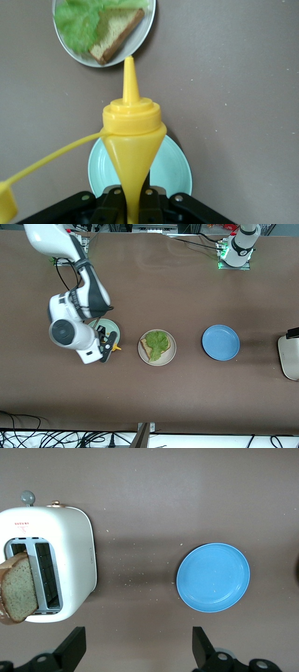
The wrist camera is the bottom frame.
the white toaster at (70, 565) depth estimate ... 0.33 m
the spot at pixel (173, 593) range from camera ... 0.52 m
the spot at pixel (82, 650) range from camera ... 0.14 m
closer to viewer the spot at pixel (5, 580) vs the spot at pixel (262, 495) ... The spot at pixel (5, 580)
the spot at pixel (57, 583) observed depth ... 0.34 m
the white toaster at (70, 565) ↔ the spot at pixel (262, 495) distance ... 0.48 m
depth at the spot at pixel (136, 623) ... 0.54 m
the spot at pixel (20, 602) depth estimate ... 0.30 m
